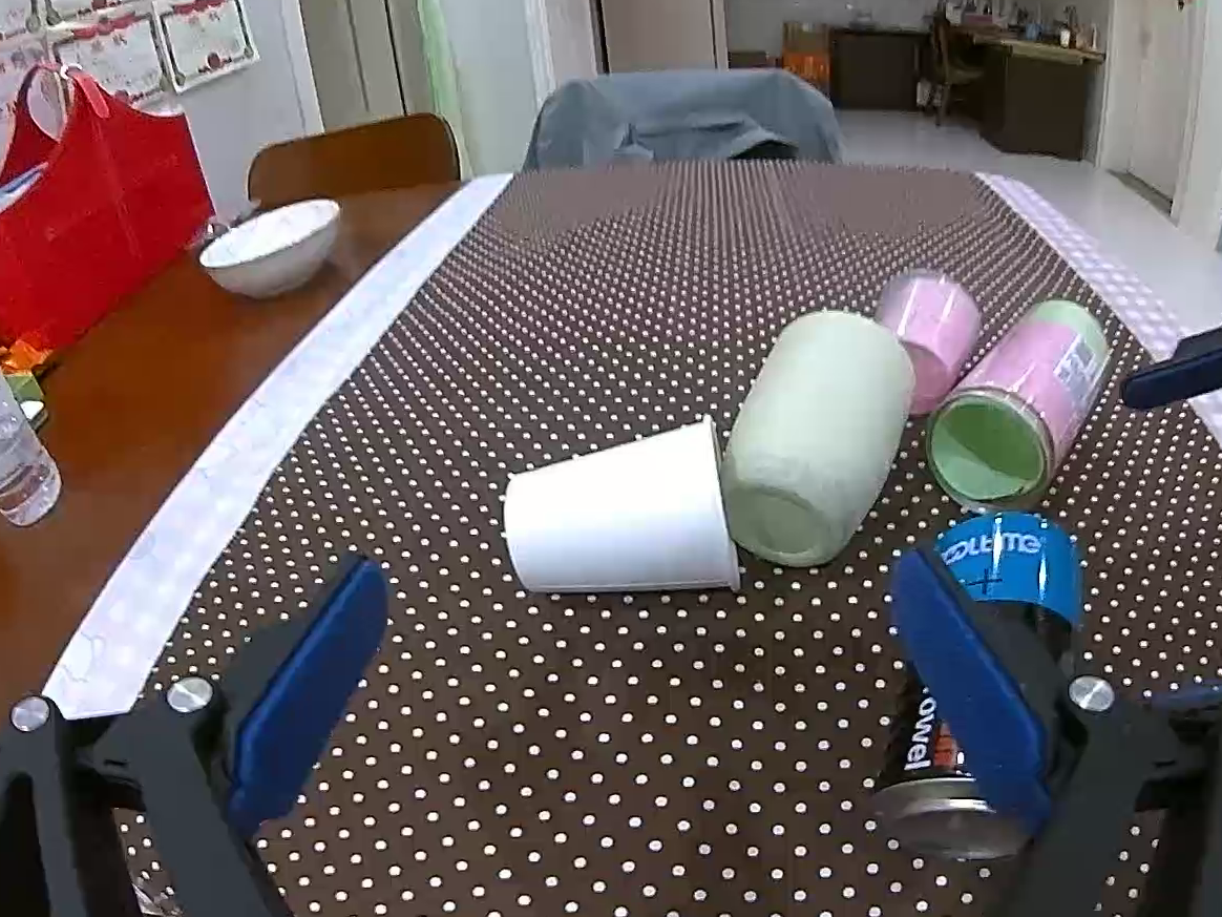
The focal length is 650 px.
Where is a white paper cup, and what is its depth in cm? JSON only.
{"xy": [622, 512], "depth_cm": 23.7}
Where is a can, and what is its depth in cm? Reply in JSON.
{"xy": [1037, 574], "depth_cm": 17.8}
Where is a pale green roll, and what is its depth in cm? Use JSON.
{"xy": [816, 443], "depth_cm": 24.9}
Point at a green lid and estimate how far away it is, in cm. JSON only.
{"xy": [1079, 327], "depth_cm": 29.5}
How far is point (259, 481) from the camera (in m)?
0.35
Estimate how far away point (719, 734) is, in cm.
20.9
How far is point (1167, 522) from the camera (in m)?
0.25
